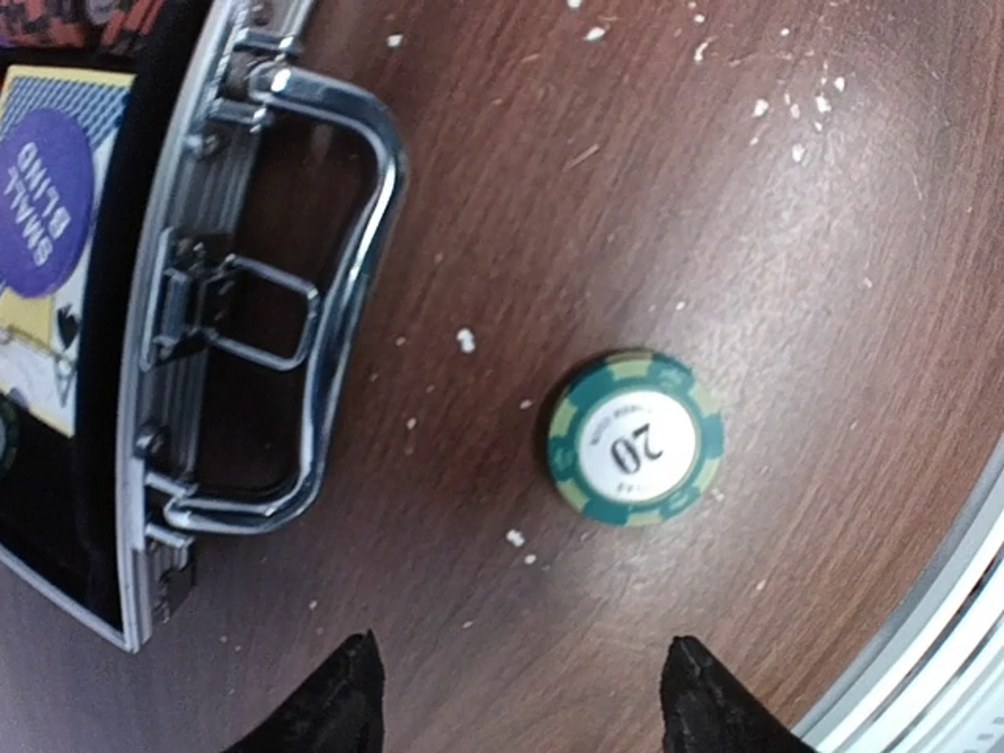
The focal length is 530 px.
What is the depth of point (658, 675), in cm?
13.8
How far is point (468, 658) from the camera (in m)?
0.140
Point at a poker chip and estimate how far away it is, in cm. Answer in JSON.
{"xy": [636, 438], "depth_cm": 11.3}
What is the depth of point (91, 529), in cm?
10.2
